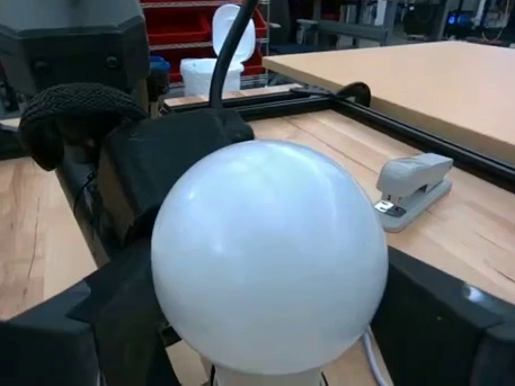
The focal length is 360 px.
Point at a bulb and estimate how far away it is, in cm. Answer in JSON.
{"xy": [269, 245], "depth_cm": 7.2}
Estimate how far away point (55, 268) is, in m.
0.281
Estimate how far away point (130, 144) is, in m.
0.124
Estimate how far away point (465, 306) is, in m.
0.063
